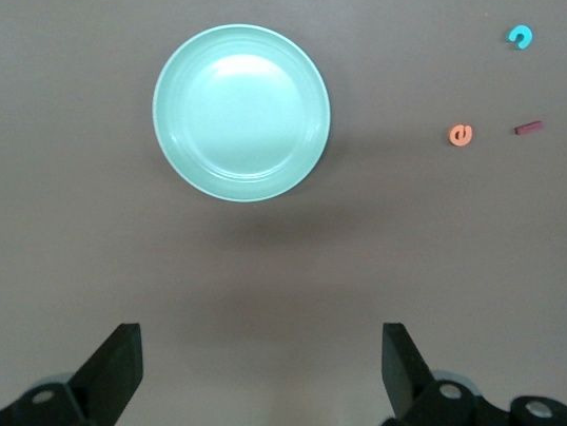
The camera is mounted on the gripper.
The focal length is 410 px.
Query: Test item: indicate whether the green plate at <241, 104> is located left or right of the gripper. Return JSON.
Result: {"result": "left"}
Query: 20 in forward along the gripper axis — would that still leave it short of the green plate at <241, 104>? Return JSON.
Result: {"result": false}
